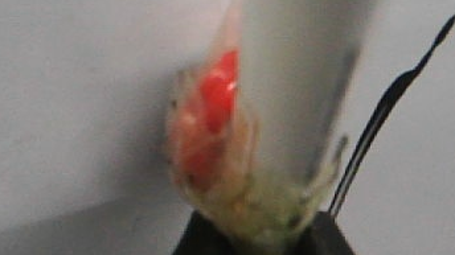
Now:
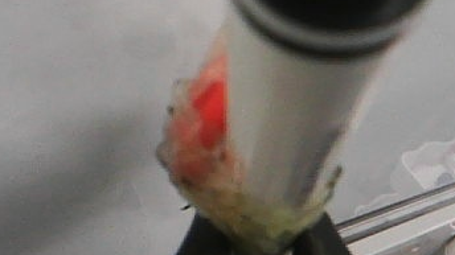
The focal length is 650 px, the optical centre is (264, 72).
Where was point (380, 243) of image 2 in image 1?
out of view
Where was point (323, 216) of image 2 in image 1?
on the gripper
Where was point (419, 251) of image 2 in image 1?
out of view
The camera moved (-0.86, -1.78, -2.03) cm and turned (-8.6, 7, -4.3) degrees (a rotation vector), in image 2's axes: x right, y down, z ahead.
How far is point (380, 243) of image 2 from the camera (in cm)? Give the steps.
In image 1: out of view, so can't triangulate
Estimated depth: about 34.0 cm
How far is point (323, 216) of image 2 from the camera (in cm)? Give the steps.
In image 1: it moves with the camera, so can't triangulate
Estimated depth: about 11.1 cm
